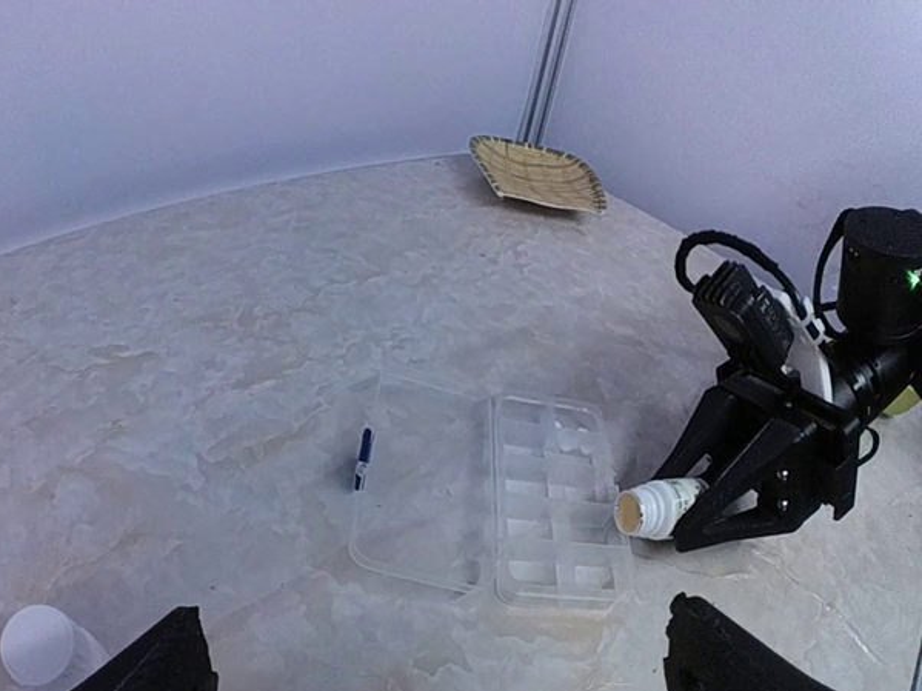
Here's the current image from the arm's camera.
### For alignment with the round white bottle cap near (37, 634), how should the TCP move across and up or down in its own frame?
0.14 m left / 0.06 m down

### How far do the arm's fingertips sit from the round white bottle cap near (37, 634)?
0.15 m

